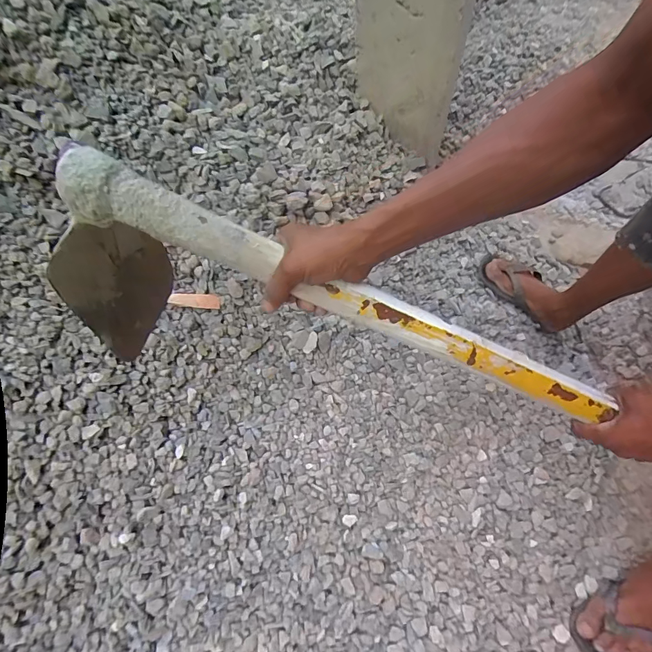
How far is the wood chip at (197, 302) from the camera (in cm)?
64.8
